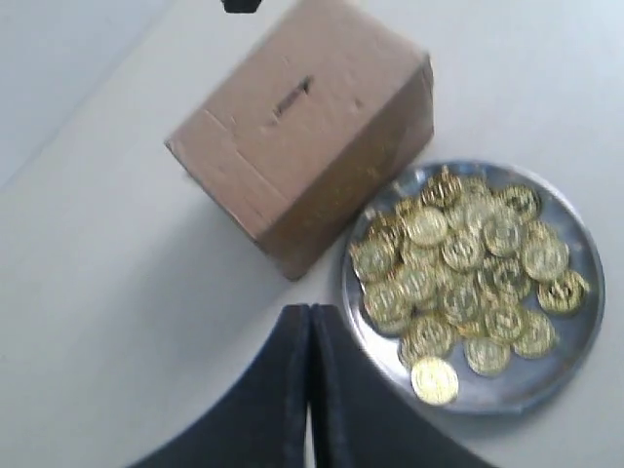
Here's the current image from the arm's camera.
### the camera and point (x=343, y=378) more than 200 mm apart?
Nope.

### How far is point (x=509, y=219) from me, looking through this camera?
About 406 mm.

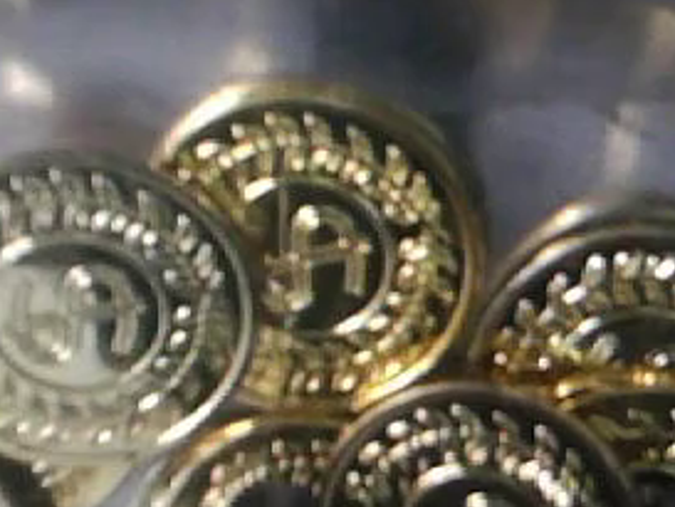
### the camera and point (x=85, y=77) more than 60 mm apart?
Yep.

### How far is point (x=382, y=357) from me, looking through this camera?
About 119 mm.

